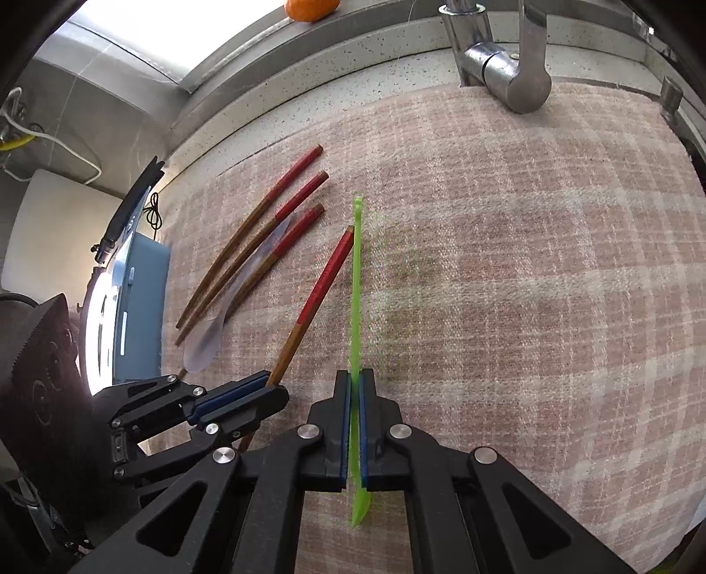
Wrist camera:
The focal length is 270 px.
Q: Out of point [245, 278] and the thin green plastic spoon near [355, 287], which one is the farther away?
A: point [245, 278]
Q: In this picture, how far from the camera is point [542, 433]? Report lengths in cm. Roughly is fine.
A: 10
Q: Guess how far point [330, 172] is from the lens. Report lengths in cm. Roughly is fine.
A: 18
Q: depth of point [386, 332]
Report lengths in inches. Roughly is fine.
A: 6
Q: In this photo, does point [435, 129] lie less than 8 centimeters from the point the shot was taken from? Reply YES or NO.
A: NO
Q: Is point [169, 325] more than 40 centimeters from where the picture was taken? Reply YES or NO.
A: NO
